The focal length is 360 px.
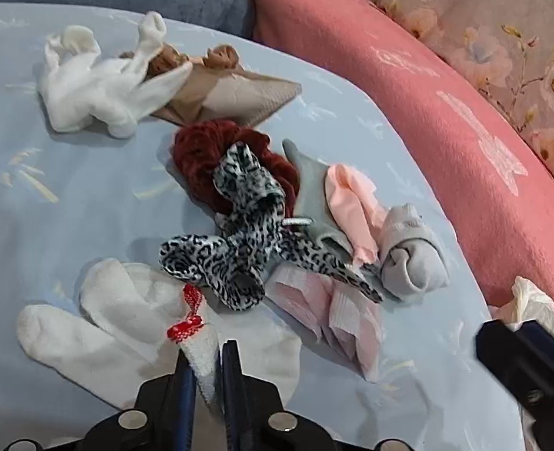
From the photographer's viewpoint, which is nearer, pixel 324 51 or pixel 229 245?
pixel 229 245

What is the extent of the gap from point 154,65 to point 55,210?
119mm

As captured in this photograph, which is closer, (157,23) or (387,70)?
(157,23)

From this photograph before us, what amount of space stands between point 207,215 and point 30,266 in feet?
0.330

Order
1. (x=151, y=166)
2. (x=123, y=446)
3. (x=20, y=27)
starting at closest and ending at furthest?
(x=123, y=446), (x=151, y=166), (x=20, y=27)

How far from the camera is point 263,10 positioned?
2.084 feet

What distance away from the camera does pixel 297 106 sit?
1.131 feet

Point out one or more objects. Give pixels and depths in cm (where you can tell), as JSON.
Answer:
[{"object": "leopard-print scarf", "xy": [240, 245], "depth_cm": 17.3}, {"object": "red thread", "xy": [186, 328]}, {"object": "pink mesh pouch", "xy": [327, 309]}, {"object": "white socks", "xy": [111, 328], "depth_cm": 13.5}]

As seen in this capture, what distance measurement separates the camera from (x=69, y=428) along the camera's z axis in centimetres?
10.5

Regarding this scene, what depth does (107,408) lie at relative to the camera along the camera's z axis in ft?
0.385

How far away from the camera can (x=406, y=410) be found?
18.8 centimetres

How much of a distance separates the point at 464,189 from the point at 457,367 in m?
0.318

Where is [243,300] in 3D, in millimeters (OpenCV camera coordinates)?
(-16, 36, 170)

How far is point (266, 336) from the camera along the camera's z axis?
17.3 cm

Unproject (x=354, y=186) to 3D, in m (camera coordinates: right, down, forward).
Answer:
(0.059, -0.030, 0.267)

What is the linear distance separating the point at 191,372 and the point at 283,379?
0.257 feet

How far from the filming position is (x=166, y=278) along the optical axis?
0.518ft

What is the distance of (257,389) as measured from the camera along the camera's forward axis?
0.297 ft
